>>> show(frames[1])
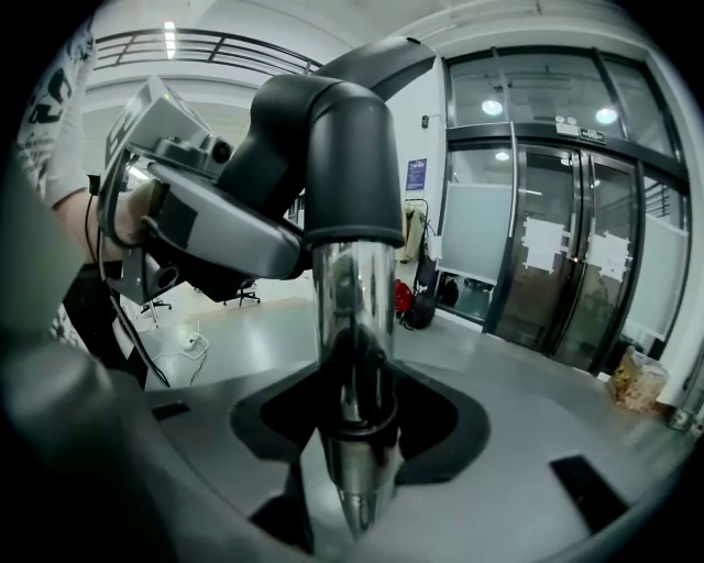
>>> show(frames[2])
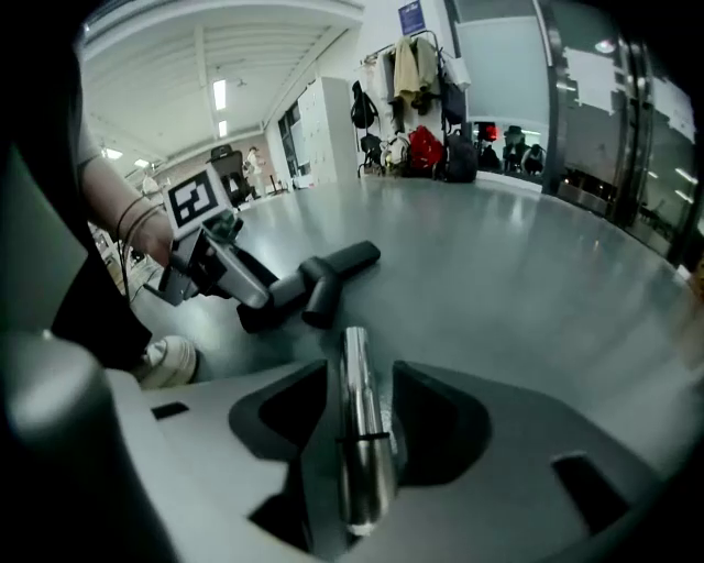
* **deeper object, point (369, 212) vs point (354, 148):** point (354, 148)
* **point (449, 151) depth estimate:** 110 centimetres
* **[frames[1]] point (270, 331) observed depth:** 163 centimetres
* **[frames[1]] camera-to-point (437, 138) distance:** 175 centimetres
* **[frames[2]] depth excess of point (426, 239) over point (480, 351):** 24 centimetres
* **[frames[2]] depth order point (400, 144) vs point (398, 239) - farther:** point (400, 144)
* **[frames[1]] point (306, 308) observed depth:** 229 centimetres
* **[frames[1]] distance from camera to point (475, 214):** 189 centimetres
